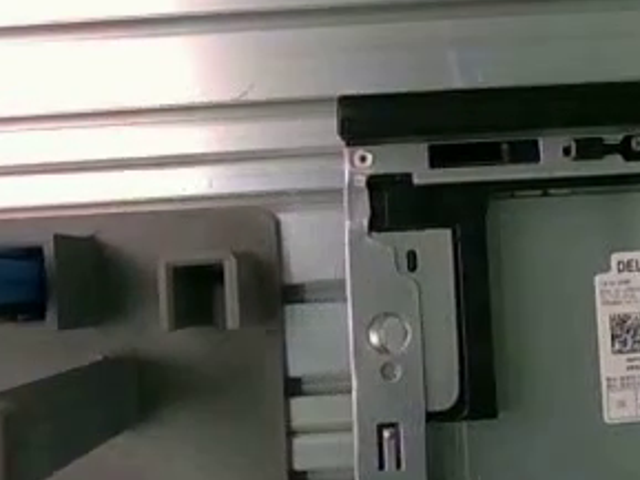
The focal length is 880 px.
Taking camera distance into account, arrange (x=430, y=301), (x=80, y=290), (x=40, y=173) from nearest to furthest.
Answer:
(x=430, y=301) → (x=80, y=290) → (x=40, y=173)

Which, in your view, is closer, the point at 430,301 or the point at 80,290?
the point at 430,301

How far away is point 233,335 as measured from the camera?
1.230 feet

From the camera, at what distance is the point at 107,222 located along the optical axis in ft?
1.256

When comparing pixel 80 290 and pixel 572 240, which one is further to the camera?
pixel 80 290

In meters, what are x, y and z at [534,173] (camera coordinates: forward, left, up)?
(0.207, -0.052, 0.016)

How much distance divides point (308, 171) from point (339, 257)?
39mm

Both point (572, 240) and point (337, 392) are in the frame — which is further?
point (337, 392)

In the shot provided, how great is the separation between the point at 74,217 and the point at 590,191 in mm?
242

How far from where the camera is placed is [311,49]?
0.380 metres

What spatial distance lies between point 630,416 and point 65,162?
269 mm

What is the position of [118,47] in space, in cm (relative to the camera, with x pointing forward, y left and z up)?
(38.9, 8.6, 8.3)

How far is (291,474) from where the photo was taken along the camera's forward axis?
0.375 m

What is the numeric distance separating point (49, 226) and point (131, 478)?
11.2 cm

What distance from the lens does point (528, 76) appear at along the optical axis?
0.371 metres

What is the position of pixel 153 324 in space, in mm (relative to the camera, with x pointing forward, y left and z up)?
(378, 69, -35)

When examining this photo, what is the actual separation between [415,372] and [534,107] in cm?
6.8

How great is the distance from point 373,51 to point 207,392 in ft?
0.529

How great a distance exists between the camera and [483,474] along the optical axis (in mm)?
215

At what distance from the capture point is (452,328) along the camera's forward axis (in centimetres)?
20.5

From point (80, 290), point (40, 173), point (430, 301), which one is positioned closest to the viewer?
point (430, 301)

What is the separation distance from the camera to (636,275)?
0.212 meters

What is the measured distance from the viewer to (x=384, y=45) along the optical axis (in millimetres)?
377
